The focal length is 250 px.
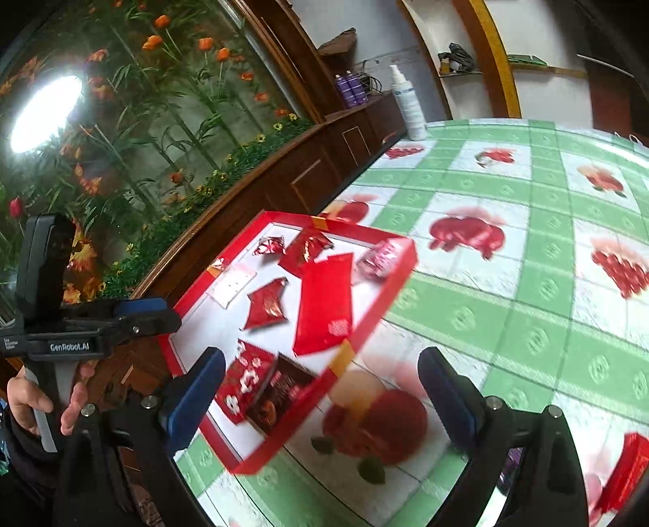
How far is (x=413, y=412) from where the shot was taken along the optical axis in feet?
0.50

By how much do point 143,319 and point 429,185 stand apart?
37.2 cm

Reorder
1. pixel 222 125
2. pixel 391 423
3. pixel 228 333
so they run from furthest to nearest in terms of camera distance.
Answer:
pixel 222 125, pixel 228 333, pixel 391 423

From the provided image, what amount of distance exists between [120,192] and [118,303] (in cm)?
81.9

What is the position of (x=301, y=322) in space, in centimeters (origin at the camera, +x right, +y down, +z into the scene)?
(-1.8, 4.0, 23.5)

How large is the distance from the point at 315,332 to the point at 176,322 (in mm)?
120

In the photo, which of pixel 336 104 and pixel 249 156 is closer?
pixel 249 156

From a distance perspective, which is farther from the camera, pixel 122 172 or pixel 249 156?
pixel 249 156

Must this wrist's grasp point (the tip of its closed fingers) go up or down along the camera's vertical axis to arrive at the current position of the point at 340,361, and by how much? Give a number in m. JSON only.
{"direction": "down", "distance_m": 0.028}

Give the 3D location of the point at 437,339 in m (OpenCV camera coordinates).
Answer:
(0.094, 0.048, 0.180)

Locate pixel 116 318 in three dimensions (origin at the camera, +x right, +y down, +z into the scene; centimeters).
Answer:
(-14.2, 2.7, 13.0)

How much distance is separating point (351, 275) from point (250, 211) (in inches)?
34.20

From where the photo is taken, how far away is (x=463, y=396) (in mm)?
70

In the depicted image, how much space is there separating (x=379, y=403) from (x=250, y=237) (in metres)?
0.32

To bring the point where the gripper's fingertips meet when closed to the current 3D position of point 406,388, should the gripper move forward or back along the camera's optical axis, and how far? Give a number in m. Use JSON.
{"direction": "forward", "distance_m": 0.037}

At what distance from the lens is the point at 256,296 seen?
0.26 metres

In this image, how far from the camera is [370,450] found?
14.6cm

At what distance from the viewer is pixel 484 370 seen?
5.67 inches

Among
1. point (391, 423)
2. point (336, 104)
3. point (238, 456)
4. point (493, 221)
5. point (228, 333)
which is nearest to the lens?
point (391, 423)

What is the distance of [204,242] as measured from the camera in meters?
0.89

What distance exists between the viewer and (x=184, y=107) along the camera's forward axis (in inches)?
29.35

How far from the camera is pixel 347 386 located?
0.625 feet

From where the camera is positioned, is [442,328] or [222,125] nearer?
[442,328]

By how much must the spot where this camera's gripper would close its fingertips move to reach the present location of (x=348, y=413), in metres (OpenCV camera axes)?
(0.021, 0.068, 0.045)

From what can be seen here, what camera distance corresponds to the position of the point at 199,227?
853 mm

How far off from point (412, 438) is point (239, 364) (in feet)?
0.54

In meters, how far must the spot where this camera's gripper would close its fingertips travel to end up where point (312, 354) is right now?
0.10
